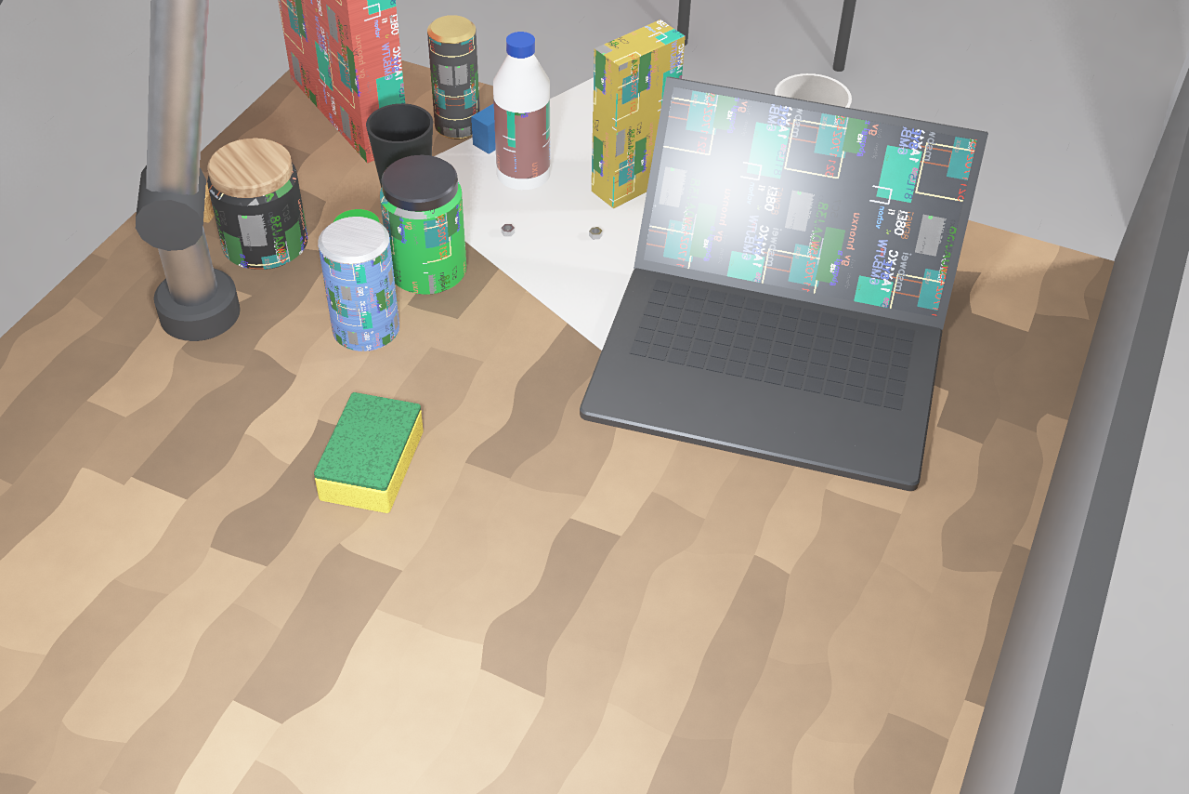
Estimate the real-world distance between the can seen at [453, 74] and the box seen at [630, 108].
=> 0.22 m
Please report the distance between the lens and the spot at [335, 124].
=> 1.60 m
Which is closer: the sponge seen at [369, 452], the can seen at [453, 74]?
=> the sponge
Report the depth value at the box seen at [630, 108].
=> 1.43 m
